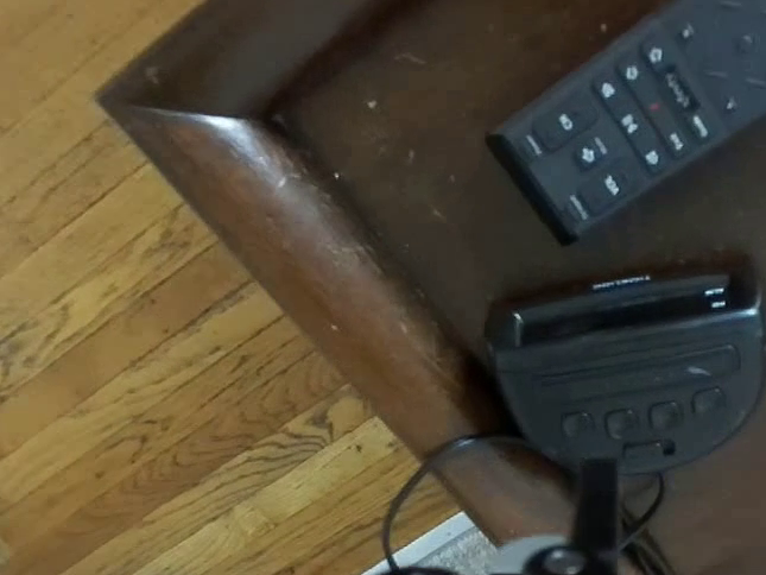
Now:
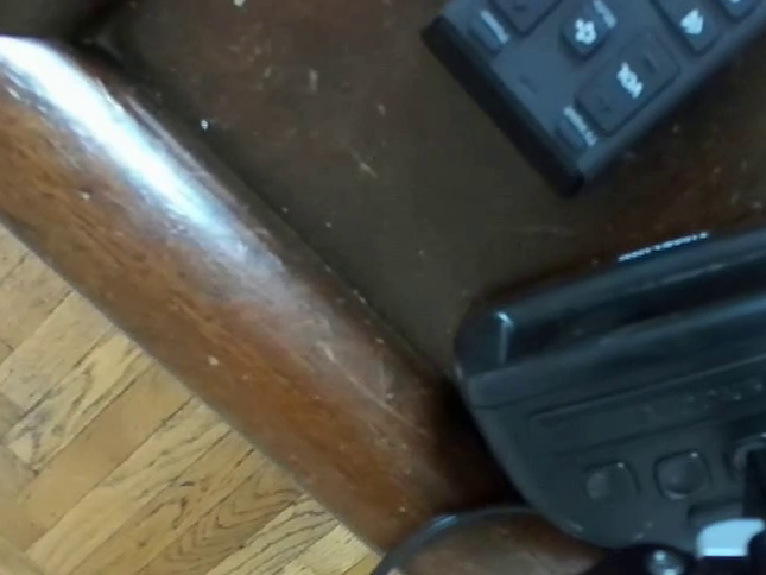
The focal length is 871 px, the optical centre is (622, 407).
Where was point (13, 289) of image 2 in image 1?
[0, 225]
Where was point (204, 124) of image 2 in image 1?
[336, 175]
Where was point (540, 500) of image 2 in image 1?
[532, 433]
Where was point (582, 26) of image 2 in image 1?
[586, 152]
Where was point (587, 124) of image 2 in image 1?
[583, 206]
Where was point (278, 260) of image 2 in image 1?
[377, 267]
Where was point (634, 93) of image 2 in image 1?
[613, 192]
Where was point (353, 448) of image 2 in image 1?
[413, 391]
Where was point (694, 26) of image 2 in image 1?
[652, 159]
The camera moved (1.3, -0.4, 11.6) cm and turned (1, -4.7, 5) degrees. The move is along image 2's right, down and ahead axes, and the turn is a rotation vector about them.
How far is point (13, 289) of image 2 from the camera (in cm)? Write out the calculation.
Same point in image 1: (0, 225)
Lens distortion: small
Without the rotation = (0, 225) rotated by (-1, 4.7, -5) degrees = (92, 299)
Disparity in x = 92 - 13 = 79 px
Pixels from centre = 92 - 622 = -530 px
Depth = (focal length * move right - pixels from centre * move ahead) / disparity = (871 * 1.3 - (-530) * 11.6) / 79 = (1132.3 - (-6148)) / 79 = 7280.3 / 79 = 92.2 cm
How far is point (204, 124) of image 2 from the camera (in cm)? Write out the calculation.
Same point in image 1: (336, 175)
Lens distortion: small
Without the rotation = (336, 175) rotated by (-1, 4.7, -5) degrees = (396, 218)
Disparity in x = 396 - 204 = 192 px
Pixels from centre = 396 - 622 = -226 px
Depth = (focal length * move right - pixels from centre * move ahead) / disparity = (871 * 1.3 - (-226) * 11.6) / 192 = (1132.3 - (-2621.6)) / 192 = 3753.9 / 192 = 19.6 cm
